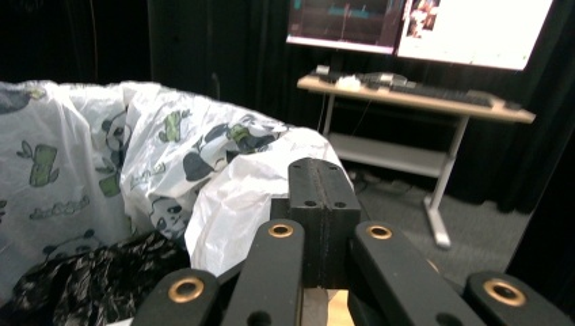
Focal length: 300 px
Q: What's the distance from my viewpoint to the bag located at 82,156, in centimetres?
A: 23.3 centimetres
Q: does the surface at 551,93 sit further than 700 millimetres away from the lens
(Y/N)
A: Y
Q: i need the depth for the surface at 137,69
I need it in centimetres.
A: 130.8 centimetres
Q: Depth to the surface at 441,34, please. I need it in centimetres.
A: 143.3 centimetres
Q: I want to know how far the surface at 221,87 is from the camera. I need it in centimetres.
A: 162.6 centimetres
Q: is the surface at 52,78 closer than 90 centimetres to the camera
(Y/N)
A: N
